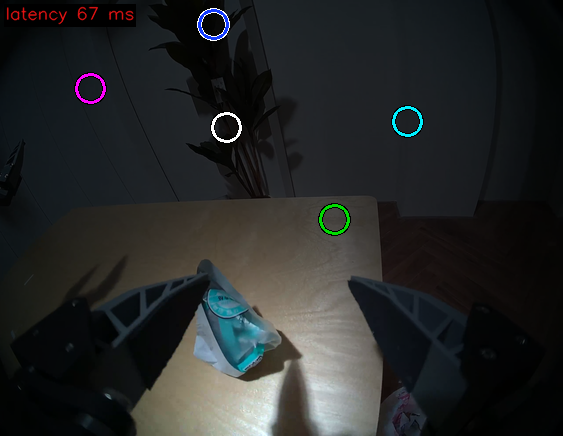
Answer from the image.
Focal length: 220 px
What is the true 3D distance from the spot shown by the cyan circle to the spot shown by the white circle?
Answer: Around 103.9 cm.
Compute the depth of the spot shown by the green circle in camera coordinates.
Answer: Around 35.0 cm.
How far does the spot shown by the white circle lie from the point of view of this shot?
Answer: Around 125.9 cm.
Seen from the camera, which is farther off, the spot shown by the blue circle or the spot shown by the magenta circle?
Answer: The spot shown by the magenta circle.
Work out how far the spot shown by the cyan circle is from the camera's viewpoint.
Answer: Around 108.7 cm.
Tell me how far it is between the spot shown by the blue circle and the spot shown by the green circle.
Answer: Around 117.5 cm.
